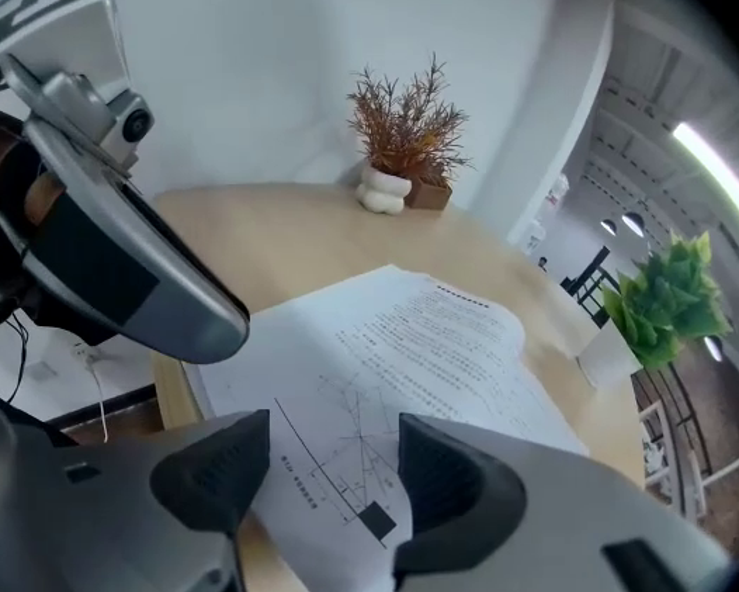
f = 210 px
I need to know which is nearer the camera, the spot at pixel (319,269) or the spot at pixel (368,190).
The spot at pixel (319,269).
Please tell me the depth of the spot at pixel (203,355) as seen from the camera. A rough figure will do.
59 millimetres.
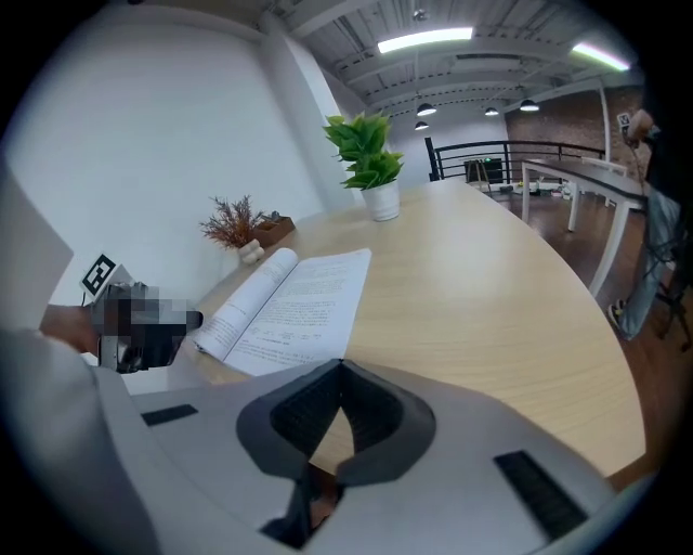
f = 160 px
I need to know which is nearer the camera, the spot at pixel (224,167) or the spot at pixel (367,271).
The spot at pixel (367,271).
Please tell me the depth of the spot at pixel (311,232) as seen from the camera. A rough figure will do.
631 millimetres.
